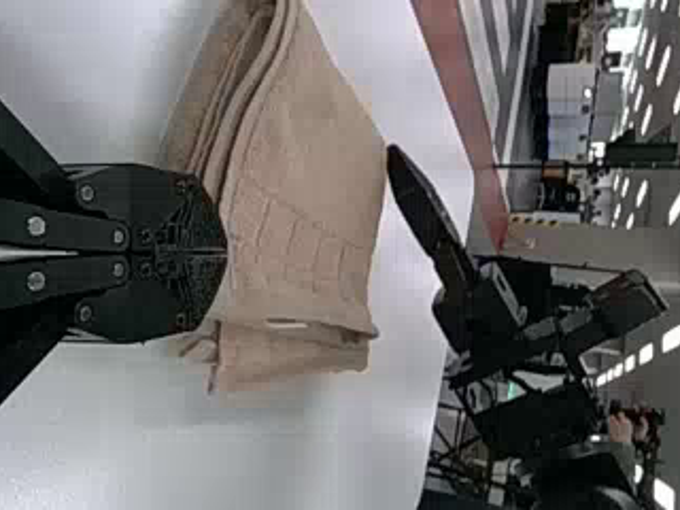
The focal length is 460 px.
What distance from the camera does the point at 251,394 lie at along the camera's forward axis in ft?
1.062

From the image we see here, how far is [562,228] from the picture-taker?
605.7cm

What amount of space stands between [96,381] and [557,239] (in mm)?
6547

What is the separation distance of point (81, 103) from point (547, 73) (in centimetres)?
914.0

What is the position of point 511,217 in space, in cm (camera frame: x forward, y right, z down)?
(675.5, 258.9, -56.2)

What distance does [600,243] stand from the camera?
5.625 m

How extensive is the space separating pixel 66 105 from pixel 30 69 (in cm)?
1.7

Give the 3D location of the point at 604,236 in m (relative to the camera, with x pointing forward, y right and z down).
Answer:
(5.648, 3.419, -0.233)

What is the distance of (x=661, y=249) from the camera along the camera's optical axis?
511.9 centimetres

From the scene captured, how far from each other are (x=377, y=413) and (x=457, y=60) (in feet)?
11.610

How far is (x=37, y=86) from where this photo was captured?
0.597 feet

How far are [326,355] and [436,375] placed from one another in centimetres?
48.0

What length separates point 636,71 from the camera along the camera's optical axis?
25.141 ft

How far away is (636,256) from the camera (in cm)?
526.4

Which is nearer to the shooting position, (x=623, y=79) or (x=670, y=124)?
(x=670, y=124)

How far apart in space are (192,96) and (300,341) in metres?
0.169

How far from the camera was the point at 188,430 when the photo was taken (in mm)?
274

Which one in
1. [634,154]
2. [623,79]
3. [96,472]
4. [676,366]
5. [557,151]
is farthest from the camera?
[557,151]

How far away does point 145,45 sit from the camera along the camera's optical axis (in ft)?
0.721

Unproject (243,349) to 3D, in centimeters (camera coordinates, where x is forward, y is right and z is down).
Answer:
(27.8, -5.6, 5.6)

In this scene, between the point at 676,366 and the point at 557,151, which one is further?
the point at 557,151

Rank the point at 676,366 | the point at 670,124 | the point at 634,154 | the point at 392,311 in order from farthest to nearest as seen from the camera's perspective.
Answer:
the point at 670,124 > the point at 676,366 > the point at 634,154 > the point at 392,311

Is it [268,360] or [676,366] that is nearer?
[268,360]
